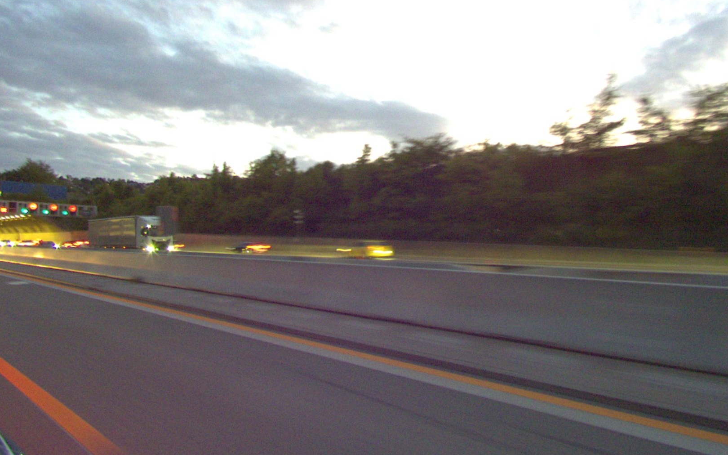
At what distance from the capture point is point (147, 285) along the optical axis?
40.2ft

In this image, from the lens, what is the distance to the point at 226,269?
404 inches

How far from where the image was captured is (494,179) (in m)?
41.6

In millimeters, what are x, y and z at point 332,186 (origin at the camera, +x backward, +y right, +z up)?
(-63763, -4482, 5630)

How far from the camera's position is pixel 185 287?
1111 cm

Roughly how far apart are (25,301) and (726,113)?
4101 cm

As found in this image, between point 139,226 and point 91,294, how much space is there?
36.1 metres

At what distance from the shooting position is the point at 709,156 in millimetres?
29762

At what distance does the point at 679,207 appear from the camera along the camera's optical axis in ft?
98.4

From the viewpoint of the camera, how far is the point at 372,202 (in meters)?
50.5

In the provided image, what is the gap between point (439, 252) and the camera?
3741 cm

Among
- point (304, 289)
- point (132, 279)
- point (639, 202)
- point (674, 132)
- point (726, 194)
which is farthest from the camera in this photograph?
point (674, 132)

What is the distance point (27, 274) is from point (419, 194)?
36.9 metres

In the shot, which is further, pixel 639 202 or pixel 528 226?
pixel 528 226

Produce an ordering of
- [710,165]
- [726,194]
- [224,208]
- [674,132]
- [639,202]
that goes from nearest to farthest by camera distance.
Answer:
1. [726,194]
2. [639,202]
3. [710,165]
4. [674,132]
5. [224,208]

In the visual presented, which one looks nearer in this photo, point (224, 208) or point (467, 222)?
point (467, 222)

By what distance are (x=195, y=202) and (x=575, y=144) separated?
2256 inches

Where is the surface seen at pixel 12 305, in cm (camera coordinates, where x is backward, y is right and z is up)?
(-962, -754, -162)

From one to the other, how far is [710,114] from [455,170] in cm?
2117

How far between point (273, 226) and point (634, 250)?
40.4m

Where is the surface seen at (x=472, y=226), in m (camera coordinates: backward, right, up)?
(-39.58, 9.61, 0.07)

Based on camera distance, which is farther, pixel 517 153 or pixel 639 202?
pixel 517 153

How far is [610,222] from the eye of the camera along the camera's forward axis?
31.9 meters
